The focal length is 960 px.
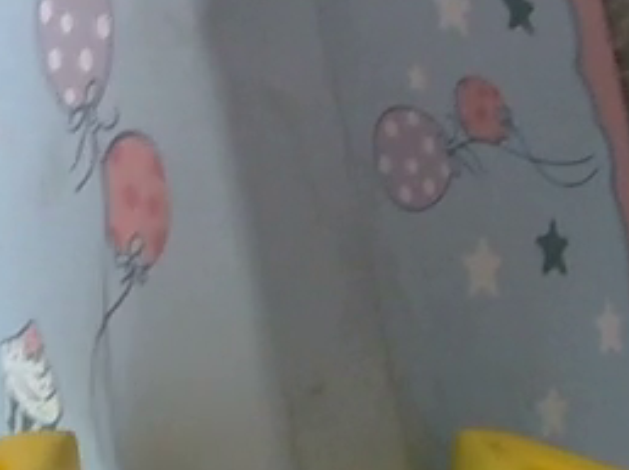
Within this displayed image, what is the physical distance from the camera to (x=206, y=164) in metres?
0.079

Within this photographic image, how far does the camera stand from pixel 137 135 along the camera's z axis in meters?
0.085

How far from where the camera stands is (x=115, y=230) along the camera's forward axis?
9.0 cm

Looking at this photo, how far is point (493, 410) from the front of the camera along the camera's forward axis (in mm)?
104

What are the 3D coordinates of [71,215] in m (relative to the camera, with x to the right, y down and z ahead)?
(-0.024, -0.002, 0.095)

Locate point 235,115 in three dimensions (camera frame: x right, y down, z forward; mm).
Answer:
(-7, -10, 78)

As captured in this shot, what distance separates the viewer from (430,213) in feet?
0.333

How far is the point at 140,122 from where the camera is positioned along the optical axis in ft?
0.276

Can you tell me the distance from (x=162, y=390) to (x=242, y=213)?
21 mm

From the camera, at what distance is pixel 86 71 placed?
89mm

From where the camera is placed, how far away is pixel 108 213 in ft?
0.296

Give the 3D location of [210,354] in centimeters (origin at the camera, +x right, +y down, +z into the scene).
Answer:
(-0.9, 1.0, 8.2)

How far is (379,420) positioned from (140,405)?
2.3 cm

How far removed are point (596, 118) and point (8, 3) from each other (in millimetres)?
76

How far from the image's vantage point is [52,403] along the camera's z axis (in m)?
0.104
